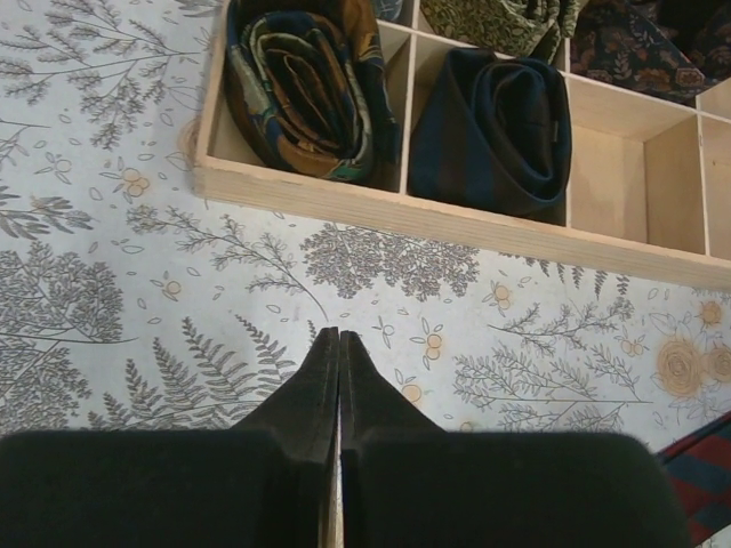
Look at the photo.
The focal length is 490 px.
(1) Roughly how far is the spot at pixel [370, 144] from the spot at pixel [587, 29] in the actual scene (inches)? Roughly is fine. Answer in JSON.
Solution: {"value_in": 8}
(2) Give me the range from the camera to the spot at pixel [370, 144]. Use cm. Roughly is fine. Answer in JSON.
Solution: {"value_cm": 25}
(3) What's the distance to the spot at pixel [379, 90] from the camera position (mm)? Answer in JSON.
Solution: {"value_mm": 257}
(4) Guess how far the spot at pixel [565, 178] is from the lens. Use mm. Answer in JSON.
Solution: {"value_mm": 286}
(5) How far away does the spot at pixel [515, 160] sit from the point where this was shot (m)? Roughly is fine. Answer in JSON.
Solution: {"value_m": 0.27}
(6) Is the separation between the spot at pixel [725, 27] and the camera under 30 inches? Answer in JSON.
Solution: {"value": true}
